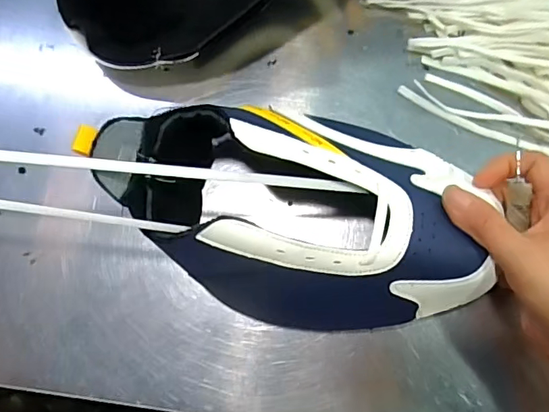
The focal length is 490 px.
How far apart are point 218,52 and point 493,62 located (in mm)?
223

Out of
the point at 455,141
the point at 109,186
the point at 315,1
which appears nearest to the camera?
the point at 109,186

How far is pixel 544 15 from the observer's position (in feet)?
1.143

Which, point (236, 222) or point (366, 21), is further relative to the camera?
point (366, 21)

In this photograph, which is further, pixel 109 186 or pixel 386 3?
pixel 386 3

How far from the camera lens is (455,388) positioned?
0.328 metres

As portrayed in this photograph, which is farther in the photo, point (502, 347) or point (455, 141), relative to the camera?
point (455, 141)

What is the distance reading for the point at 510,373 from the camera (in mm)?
324

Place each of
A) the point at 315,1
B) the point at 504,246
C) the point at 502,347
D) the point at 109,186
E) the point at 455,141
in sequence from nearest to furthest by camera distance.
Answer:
the point at 504,246, the point at 109,186, the point at 502,347, the point at 455,141, the point at 315,1

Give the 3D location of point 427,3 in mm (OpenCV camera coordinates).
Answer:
(122, -161, 379)

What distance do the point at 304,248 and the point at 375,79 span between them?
0.171 meters

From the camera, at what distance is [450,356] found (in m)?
0.332

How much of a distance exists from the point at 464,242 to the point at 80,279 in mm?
269

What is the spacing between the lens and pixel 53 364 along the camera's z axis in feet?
1.156

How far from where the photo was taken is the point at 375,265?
0.931 feet

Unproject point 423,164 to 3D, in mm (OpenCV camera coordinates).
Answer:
(99, -28, 317)

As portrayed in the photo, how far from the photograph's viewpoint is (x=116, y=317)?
35.6 cm

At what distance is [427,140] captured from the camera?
36.6 centimetres

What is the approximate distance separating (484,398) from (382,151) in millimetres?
181

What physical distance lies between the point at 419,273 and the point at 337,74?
0.175 meters

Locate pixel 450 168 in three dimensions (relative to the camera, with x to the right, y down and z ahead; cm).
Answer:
(11.9, -2.5, 31.9)

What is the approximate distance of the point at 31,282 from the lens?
1.209 feet

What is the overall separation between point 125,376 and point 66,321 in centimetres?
6.0
